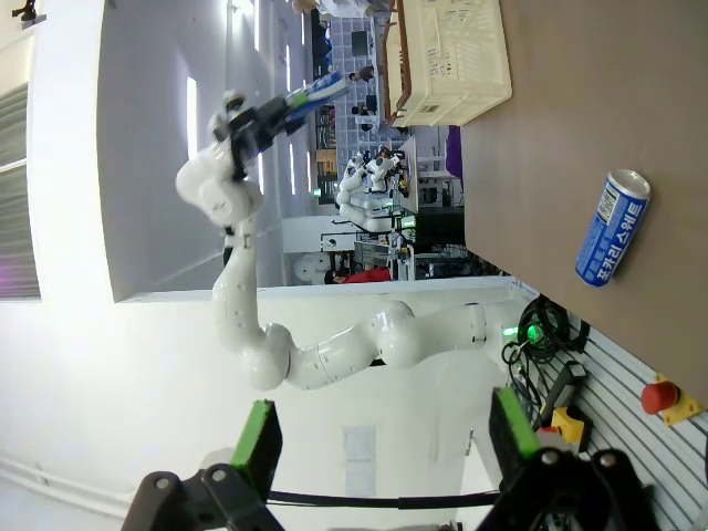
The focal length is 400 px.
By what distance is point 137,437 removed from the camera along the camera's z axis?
6.443 feet

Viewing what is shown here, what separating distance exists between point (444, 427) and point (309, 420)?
2.294 ft

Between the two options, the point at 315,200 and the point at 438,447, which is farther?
the point at 315,200

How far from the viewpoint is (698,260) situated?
265 millimetres

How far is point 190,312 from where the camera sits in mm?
1822

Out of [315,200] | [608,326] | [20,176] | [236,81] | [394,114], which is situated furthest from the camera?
[315,200]

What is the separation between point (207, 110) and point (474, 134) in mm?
2809

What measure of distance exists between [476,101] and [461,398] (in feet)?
5.130

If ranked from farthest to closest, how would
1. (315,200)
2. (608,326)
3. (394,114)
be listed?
(315,200), (394,114), (608,326)

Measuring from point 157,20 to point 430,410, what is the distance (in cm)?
302.5

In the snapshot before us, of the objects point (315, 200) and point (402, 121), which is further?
point (315, 200)

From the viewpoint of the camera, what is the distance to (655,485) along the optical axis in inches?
16.22

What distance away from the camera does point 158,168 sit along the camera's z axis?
2.359 metres

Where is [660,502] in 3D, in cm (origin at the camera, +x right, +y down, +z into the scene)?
(44.7, 33.2, 38.8)

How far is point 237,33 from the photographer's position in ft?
11.558

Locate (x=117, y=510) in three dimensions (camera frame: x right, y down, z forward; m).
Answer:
(-1.633, 1.614, 2.056)

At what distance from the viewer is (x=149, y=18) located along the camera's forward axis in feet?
6.659

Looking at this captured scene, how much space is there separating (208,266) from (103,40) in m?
1.911

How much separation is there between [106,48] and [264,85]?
2.905 metres

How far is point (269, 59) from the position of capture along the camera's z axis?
4419 mm

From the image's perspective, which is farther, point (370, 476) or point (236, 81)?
point (236, 81)

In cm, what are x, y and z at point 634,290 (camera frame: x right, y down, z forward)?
(31.3, 1.6, 37.0)

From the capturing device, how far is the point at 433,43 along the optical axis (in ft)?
2.079
